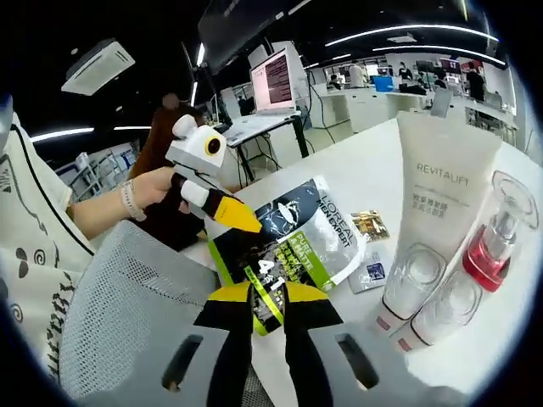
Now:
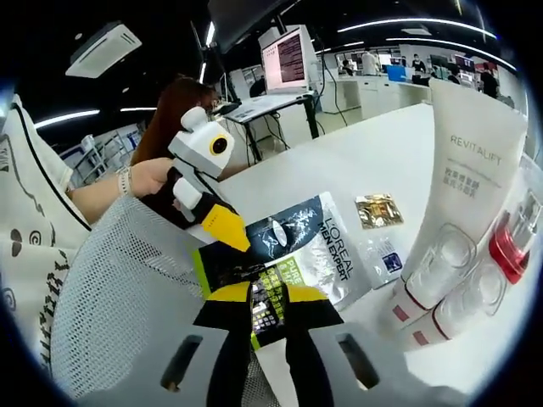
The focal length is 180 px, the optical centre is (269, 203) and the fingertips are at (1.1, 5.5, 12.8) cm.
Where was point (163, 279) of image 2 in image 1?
[162, 299]
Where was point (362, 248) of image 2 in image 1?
[350, 262]
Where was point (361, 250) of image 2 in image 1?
[349, 263]
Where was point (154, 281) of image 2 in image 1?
[155, 301]
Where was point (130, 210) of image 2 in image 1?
[129, 236]
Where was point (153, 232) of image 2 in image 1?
[151, 255]
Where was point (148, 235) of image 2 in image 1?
[147, 258]
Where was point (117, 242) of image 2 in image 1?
[119, 265]
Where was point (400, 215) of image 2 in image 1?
[386, 230]
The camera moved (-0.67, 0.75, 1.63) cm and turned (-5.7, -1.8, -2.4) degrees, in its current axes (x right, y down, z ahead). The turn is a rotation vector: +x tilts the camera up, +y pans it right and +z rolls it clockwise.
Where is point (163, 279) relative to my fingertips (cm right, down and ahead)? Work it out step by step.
In image 1: (162, 299)
Lens distortion: too large to triangulate
Depth by eye ≈ 17.7 cm
Right of the camera ≈ -12.9 cm
Down from the camera ≈ 9.2 cm
From the fingertips = (right, down, depth) − fingertips = (-12.9, 9.2, 17.7) − (1.1, 5.5, 12.8) = (-14.0, 3.7, 4.9) cm
Between the fingers? no
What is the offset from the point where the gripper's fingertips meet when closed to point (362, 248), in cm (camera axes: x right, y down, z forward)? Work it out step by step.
In image 1: (350, 262)
Lens distortion: too large to triangulate
Depth by eye ≈ 19.2 cm
Right of the camera ≈ 11.3 cm
Down from the camera ≈ 5.5 cm
From the fingertips = (right, down, depth) − fingertips = (11.3, 5.5, 19.2) − (1.1, 5.5, 12.8) = (10.2, 0.0, 6.4) cm
Between the fingers? no
